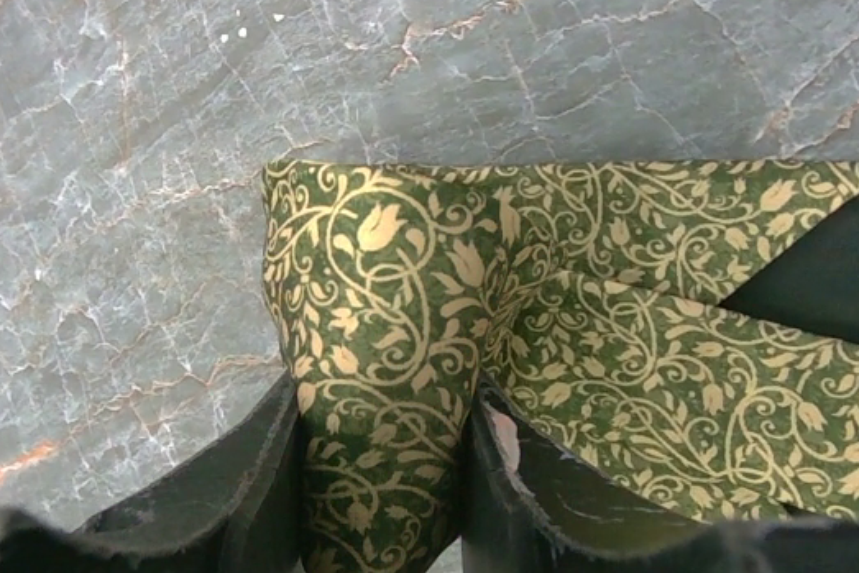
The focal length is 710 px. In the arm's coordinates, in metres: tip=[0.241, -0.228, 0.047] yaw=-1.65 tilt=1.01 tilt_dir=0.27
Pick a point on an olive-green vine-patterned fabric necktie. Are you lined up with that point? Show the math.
Olive-green vine-patterned fabric necktie: at (541, 275)
Going straight down, the gripper lands at: (456, 370)
Error right in the picture ~ 0.026 m
Error up in the picture ~ 0.023 m
Picture right, in the arm's axes = (cos(yaw), sin(yaw)) = (cos(-1.65), sin(-1.65)) = (-0.079, -0.997)
Picture up, in the arm's axes = (-sin(yaw), cos(yaw)) = (0.997, -0.079)
Move = error right * picture right + error up * picture up = 0.026 * (-0.079, -0.997) + 0.023 * (0.997, -0.079) = (0.021, -0.028) m
Goal = tip + move = (0.241, -0.228) + (0.021, -0.028) = (0.262, -0.256) m
Distance to move = sqrt(0.021**2 + (-0.028)**2) = 0.035 m
Lined up (within 0.02 m)? 0.035 >= 0.02, so no
